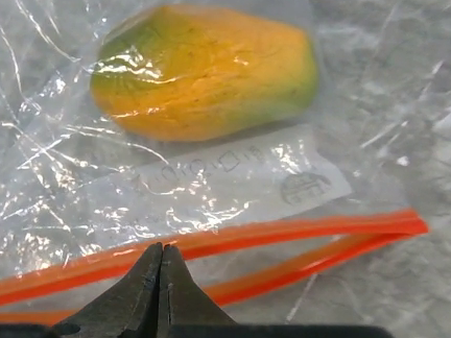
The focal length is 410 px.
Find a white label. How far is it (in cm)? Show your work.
Location: (269, 176)
Endpoints: (92, 221), (329, 161)
Size in the image = √((329 - 92)² + (221 - 161)²) = 244 px
Real size ≈ 13.5 cm
Distance = focal length · real size / size in the image = 410 · 13.5 / 244 = 22.7 cm
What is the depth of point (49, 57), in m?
0.26
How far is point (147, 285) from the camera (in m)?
0.10
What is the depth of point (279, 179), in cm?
22.2
